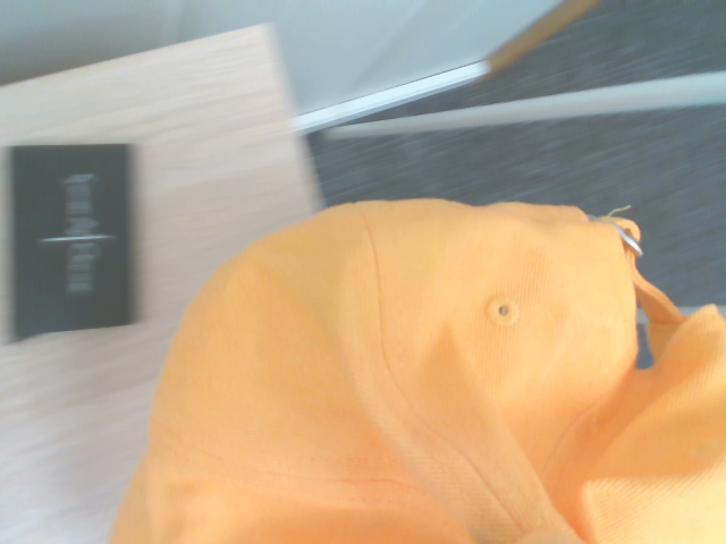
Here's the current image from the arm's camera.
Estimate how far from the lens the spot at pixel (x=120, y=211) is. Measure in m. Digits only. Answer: 0.359
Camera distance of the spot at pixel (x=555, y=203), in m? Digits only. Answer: 1.262
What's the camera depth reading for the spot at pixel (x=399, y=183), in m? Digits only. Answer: 1.170
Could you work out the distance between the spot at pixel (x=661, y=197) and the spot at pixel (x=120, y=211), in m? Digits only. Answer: 1.203
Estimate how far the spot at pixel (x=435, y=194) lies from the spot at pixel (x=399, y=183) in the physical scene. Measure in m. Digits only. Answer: 0.067
